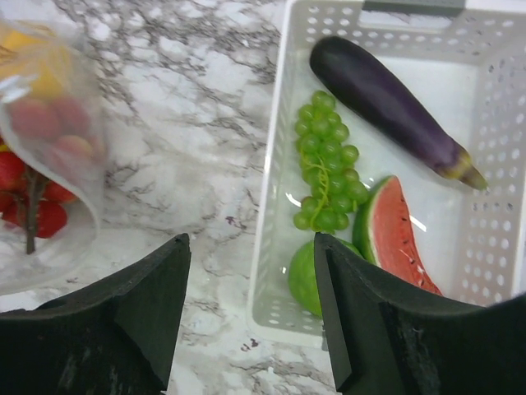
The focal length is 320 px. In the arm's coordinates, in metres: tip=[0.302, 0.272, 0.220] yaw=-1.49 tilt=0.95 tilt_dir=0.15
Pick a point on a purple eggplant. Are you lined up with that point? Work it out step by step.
Purple eggplant: at (349, 72)
Going straight down, the gripper lands at: (279, 232)
Gap right in the image ≈ 0.071 m
Gap up in the image ≈ 0.149 m
Image right, in the arm's axes = (cos(yaw), sin(yaw)) = (cos(-1.49), sin(-1.49)) = (0.081, -0.997)
Image up, in the arm's axes = (-sin(yaw), cos(yaw)) = (0.997, 0.081)
Move = gap right · image right + gap up · image up = 0.071 · (0.081, -0.997) + 0.149 · (0.997, 0.081) = (0.154, -0.059) m
Goal = tip + move = (0.302, 0.272) + (0.154, -0.059) = (0.456, 0.213) m
Length of the move = √(0.154² + (-0.059)²) = 0.165 m
Lined up (within 0.02 m)? 0.165 ≥ 0.02, so no
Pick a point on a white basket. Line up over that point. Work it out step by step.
White basket: at (463, 67)
Going straight down, the gripper lands at: (279, 232)
Gap right in the image ≈ 0.194 m
Gap up in the image ≈ 0.169 m
Image right, in the arm's axes = (cos(yaw), sin(yaw)) = (cos(-1.49), sin(-1.49)) = (0.081, -0.997)
Image up, in the arm's axes = (-sin(yaw), cos(yaw)) = (0.997, 0.081)
Move = gap right · image right + gap up · image up = 0.194 · (0.081, -0.997) + 0.169 · (0.997, 0.081) = (0.184, -0.180) m
Goal = tip + move = (0.302, 0.272) + (0.184, -0.180) = (0.486, 0.092) m
Length of the move = √(0.184² + (-0.180)²) = 0.257 m
Lined up to begin with (within 0.02 m)? 0.257 ≥ 0.02, so no
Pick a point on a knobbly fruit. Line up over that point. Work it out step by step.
Knobbly fruit: at (52, 216)
Going straight down, the gripper lands at: (279, 232)
Gap right in the image ≈ -0.221 m
Gap up in the image ≈ 0.019 m
Image right, in the arm's axes = (cos(yaw), sin(yaw)) = (cos(-1.49), sin(-1.49)) = (0.081, -0.997)
Image up, in the arm's axes = (-sin(yaw), cos(yaw)) = (0.997, 0.081)
Move = gap right · image right + gap up · image up = -0.221 · (0.081, -0.997) + 0.019 · (0.997, 0.081) = (0.001, 0.222) m
Goal = tip + move = (0.302, 0.272) + (0.001, 0.222) = (0.303, 0.494) m
Length of the move = √(0.001² + 0.222²) = 0.222 m
Lined up to begin with (within 0.02 m)? 0.222 ≥ 0.02, so no
